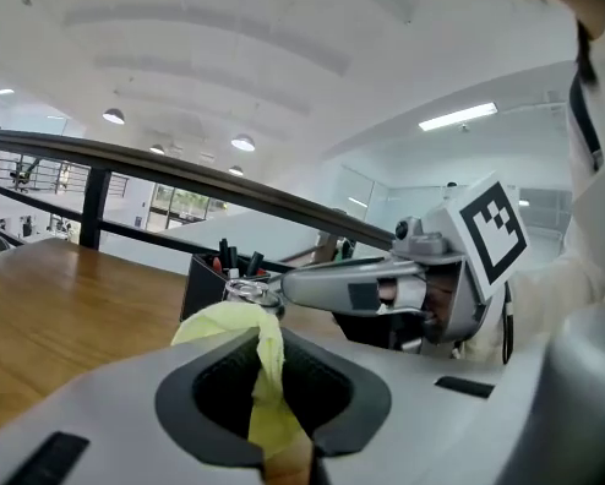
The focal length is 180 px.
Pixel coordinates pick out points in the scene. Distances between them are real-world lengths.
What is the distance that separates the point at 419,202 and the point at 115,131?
8.08 metres

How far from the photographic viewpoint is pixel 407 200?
3740 millimetres

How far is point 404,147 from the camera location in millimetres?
3582

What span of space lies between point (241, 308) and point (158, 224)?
8.65m

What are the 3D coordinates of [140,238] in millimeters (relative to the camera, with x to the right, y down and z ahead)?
(-481, -10, 428)

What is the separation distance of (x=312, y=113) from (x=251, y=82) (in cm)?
153.4

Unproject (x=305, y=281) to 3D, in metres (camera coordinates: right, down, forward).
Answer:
(0.003, 0.030, 0.141)

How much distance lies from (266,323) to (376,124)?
2.34 m

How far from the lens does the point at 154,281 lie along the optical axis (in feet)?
1.09

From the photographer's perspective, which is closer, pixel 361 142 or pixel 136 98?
pixel 361 142

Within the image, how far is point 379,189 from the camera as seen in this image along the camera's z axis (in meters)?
4.19

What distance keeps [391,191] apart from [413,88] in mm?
3024

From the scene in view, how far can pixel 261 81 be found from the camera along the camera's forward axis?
2988 mm

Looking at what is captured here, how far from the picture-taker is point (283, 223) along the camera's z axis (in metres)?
2.36

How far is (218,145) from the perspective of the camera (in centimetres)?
521.9

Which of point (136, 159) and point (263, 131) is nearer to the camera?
point (136, 159)

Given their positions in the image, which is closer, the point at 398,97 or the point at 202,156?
the point at 398,97

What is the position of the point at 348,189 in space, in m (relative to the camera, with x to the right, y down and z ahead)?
(1.027, -1.164, 3.995)

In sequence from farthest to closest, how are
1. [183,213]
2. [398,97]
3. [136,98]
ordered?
[183,213], [136,98], [398,97]

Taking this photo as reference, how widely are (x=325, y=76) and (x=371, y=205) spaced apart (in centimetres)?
285.2

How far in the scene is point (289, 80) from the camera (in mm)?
2904

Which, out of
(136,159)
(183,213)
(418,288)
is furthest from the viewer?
(183,213)

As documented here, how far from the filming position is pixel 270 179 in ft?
19.86
